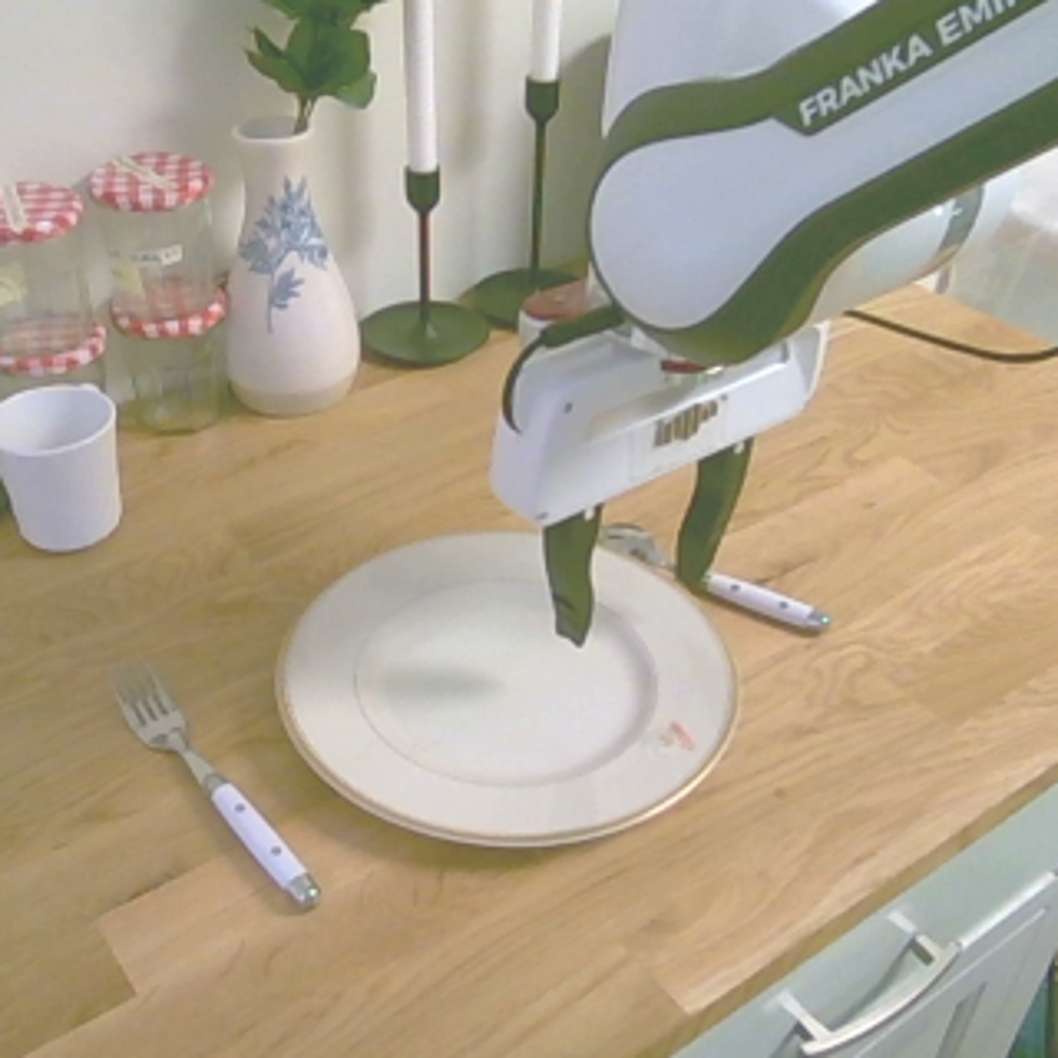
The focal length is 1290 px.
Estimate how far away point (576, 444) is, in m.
0.600
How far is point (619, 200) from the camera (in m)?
0.451
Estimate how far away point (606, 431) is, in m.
0.608
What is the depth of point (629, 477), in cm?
63.5
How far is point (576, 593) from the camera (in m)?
0.676
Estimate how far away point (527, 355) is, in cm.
58.0
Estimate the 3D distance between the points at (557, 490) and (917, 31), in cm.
27.9
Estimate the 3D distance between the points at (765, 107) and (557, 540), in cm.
29.5
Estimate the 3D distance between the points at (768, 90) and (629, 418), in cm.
22.6
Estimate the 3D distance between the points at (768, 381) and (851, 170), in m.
0.276
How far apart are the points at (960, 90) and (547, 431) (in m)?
0.250
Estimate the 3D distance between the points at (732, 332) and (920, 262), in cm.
9.0
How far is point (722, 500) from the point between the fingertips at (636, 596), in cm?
7.1
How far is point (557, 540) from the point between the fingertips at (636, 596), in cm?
8.2
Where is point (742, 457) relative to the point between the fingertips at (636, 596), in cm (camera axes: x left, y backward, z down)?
-5.2, 2.7, -7.6
